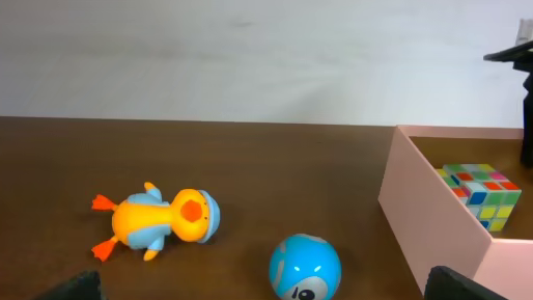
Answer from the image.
1. Wedging a spacer between the orange-and-blue toy and the multicoloured cube at 485,191, should it be placed just right or left of the orange-and-blue toy in the image?
[A] left
[B] right
[B] right
2. To make the centring error on the orange-and-blue toy worse, should the camera be rotated left or right?
[A] right
[B] left
[A] right
